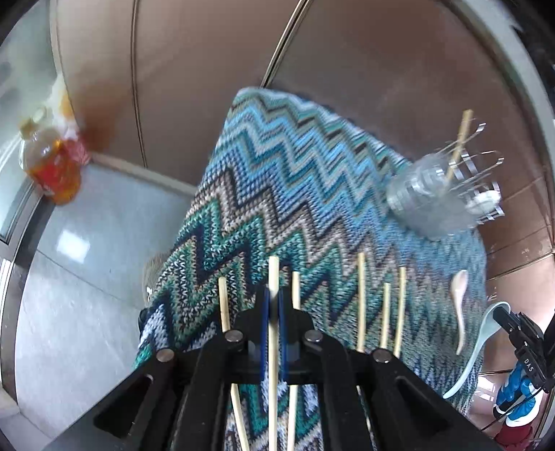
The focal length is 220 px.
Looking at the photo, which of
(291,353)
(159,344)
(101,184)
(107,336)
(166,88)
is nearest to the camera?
(291,353)

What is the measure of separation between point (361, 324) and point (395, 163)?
0.266 metres

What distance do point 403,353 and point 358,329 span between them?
0.278ft

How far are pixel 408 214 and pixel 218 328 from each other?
0.255 metres

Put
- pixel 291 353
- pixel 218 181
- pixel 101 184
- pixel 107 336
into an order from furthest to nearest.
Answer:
pixel 101 184
pixel 107 336
pixel 218 181
pixel 291 353

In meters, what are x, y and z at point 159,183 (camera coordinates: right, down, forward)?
(-0.371, -0.136, 0.621)

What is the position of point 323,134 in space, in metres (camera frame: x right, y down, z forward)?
(0.062, -0.122, 0.278)

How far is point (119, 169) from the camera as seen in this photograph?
1.930 feet

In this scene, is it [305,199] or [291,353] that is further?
[305,199]

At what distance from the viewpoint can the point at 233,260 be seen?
0.173m

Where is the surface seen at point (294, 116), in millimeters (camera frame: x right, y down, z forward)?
(23, -146, 271)

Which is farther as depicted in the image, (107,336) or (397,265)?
(107,336)

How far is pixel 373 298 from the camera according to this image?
0.210m

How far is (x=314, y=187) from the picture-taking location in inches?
9.23

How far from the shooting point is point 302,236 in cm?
20.6

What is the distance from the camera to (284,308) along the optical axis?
0.095 metres

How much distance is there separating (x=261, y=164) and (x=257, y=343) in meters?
0.171

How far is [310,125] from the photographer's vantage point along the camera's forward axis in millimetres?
277

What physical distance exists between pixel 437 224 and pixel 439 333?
158 mm

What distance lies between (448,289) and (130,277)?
74.1 centimetres

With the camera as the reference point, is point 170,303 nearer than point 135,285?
Yes

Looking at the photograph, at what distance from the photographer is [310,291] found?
189mm

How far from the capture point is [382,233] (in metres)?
0.248
